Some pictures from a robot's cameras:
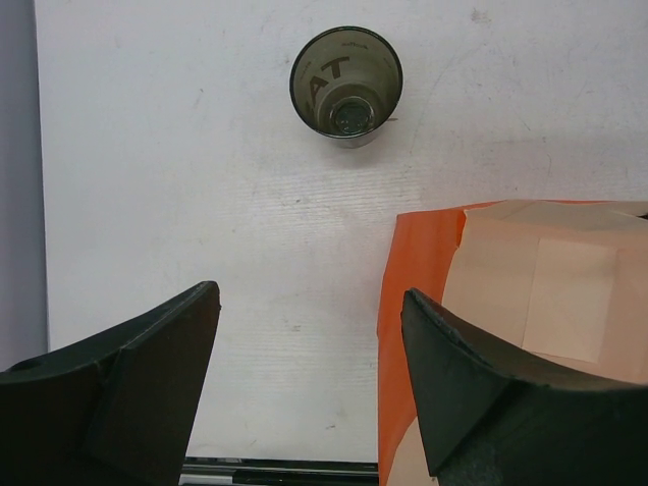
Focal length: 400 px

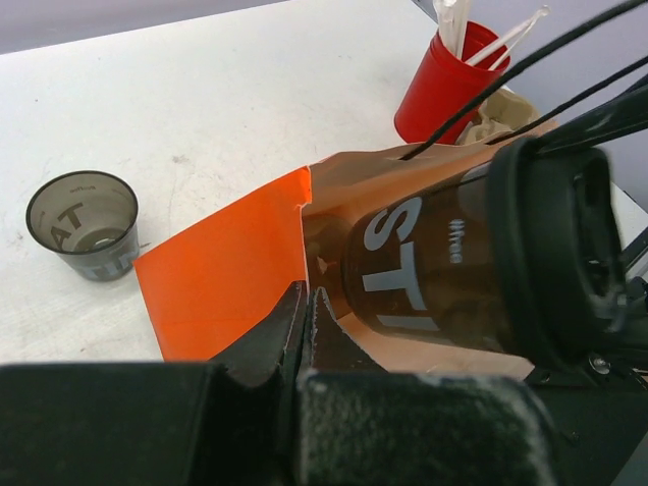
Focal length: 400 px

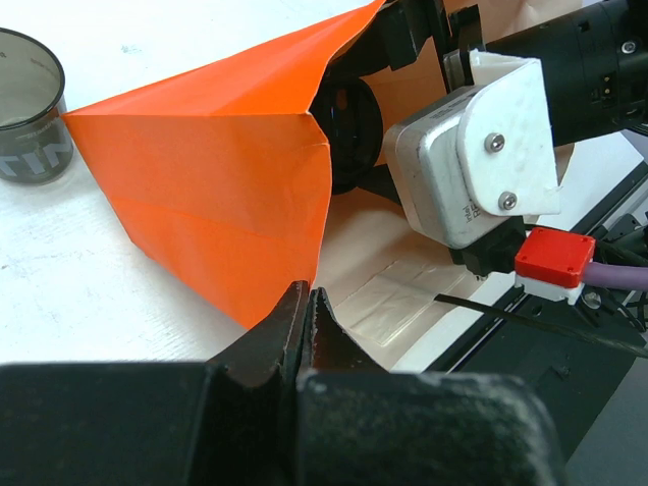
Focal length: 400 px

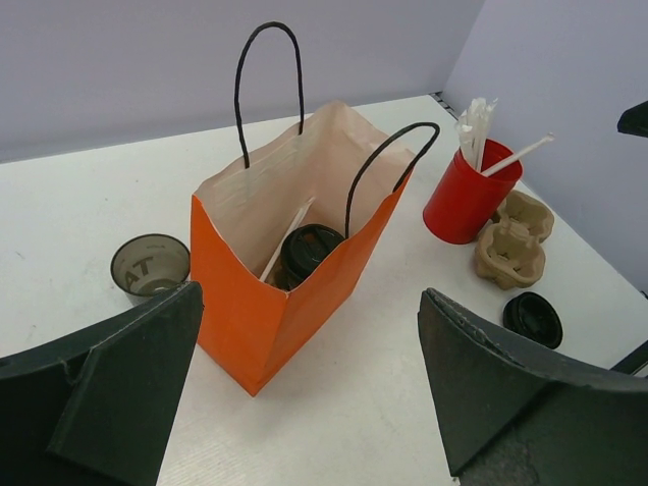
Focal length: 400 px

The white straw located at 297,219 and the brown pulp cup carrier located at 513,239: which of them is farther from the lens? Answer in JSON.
{"value": "brown pulp cup carrier"}
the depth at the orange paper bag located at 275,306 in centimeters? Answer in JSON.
{"value_cm": 29.3}
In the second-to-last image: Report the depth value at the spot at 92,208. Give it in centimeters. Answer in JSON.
{"value_cm": 33.8}
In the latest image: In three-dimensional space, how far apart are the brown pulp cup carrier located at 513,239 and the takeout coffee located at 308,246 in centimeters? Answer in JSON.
{"value_cm": 37.9}
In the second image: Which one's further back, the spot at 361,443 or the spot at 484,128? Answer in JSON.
{"value": "spot at 484,128"}
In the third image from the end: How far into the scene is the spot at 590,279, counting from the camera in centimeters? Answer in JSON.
{"value_cm": 11.5}
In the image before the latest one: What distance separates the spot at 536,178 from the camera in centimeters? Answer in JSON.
{"value_cm": 12.1}
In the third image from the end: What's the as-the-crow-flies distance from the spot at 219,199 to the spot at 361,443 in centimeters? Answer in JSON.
{"value_cm": 48.9}
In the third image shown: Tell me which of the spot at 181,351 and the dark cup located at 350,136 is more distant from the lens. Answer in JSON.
{"value": "spot at 181,351"}
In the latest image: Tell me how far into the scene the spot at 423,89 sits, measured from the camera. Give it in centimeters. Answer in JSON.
{"value_cm": 102.6}
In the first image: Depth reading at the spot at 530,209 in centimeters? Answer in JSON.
{"value_cm": 38.1}
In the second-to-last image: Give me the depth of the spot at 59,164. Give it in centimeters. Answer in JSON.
{"value_cm": 31.6}
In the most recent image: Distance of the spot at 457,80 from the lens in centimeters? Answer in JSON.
{"value_cm": 101.4}
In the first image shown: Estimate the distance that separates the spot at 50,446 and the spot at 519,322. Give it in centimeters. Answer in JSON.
{"value_cm": 39.6}
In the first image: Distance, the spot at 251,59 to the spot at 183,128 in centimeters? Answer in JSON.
{"value_cm": 10.3}
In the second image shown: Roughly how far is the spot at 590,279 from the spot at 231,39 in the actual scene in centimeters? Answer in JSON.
{"value_cm": 67.3}
